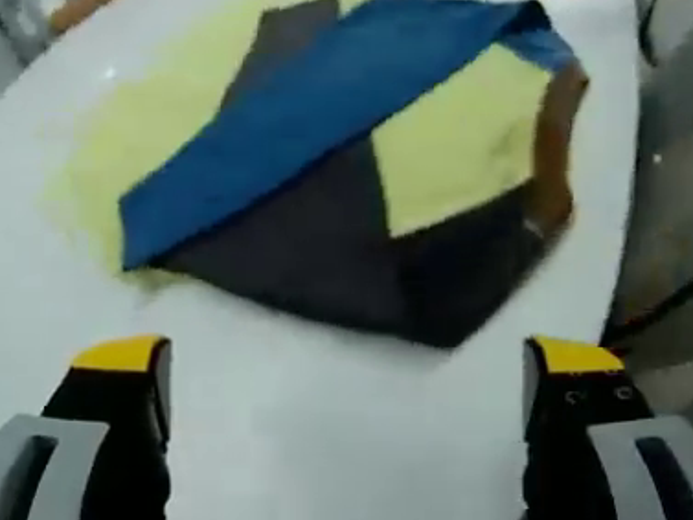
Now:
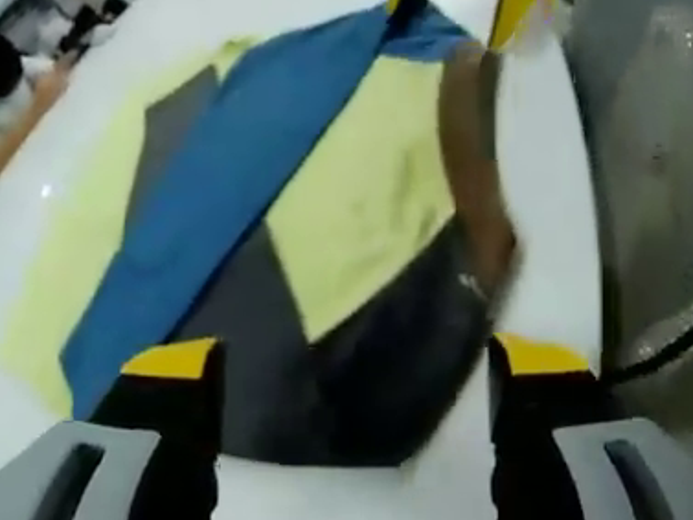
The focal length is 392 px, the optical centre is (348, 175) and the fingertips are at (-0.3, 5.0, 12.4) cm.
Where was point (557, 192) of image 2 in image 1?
[608, 188]
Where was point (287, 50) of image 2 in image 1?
[413, 9]
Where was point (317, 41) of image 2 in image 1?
[443, 12]
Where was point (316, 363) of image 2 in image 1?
[398, 251]
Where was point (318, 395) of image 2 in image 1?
[395, 274]
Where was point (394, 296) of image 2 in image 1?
[472, 220]
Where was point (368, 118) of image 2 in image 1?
[476, 86]
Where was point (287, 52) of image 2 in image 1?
[413, 11]
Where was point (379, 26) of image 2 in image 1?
[501, 20]
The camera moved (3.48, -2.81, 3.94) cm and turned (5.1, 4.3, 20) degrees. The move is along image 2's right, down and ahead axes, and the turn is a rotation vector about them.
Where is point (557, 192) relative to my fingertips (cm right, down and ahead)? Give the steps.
Match in image 1: (608, 188)
Lens distortion: too large to triangulate
Depth by eye ≈ 14.7 cm
Right of the camera ≈ 8.8 cm
Down from the camera ≈ 0.7 cm
From the fingertips = (right, down, depth) - fingertips = (8.8, 0.7, 14.7) - (-0.3, 5.0, 12.4) = (9.1, -4.3, 2.3) cm
If I closed now, would that point be between the fingertips? no
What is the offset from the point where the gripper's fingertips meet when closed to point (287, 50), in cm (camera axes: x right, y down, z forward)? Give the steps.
Match in image 1: (413, 9)
Lens distortion: too large to triangulate
Depth by eye ≈ 30.0 cm
Right of the camera ≈ -4.8 cm
Down from the camera ≈ -10.0 cm
From the fingertips = (right, down, depth) - fingertips = (-4.8, -10.0, 30.0) - (-0.3, 5.0, 12.4) = (-4.5, -15.0, 17.6) cm
If I closed now, would that point be between the fingertips? no
